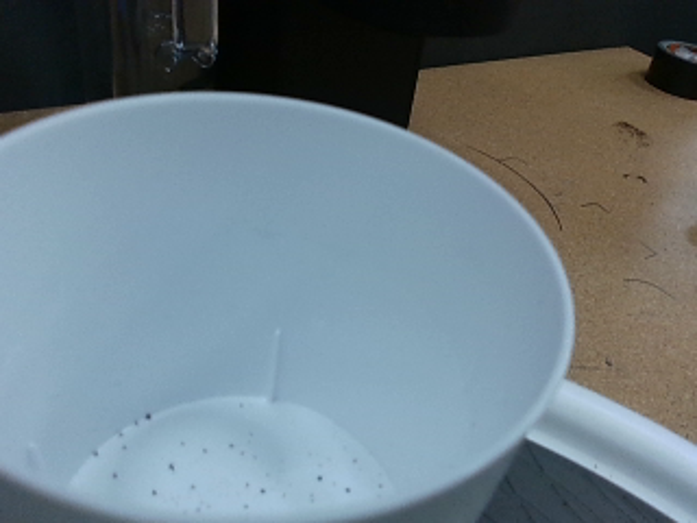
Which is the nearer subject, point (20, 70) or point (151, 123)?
point (151, 123)

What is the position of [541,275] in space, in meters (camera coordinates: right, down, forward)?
(0.023, 0.002, 0.084)

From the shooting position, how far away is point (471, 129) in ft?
2.415

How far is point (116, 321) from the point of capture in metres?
0.115

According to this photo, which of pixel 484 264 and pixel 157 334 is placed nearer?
pixel 484 264

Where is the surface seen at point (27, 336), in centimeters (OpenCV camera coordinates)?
(-4.9, 1.1, 9.9)

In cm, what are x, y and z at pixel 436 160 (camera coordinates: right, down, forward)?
(1.2, -1.5, 10.0)

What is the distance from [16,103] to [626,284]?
566 millimetres

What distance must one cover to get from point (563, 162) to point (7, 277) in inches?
26.39

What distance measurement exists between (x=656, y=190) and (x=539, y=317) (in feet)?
2.160

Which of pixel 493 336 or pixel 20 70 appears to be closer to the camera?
pixel 493 336

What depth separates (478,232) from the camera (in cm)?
9.7

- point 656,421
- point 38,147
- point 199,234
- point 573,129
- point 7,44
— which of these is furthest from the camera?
point 573,129

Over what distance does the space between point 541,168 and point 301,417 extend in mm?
591

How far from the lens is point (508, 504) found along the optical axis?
0.488 feet

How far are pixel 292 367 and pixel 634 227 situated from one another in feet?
1.785

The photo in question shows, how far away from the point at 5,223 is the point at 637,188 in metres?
0.674

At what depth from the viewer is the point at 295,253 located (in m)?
0.121

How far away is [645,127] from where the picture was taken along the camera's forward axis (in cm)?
80.8

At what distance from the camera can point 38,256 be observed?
9.5 cm

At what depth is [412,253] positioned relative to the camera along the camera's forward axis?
0.110m

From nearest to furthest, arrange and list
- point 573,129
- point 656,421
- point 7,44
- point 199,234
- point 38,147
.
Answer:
point 38,147 → point 199,234 → point 656,421 → point 7,44 → point 573,129

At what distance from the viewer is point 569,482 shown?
15.5 cm
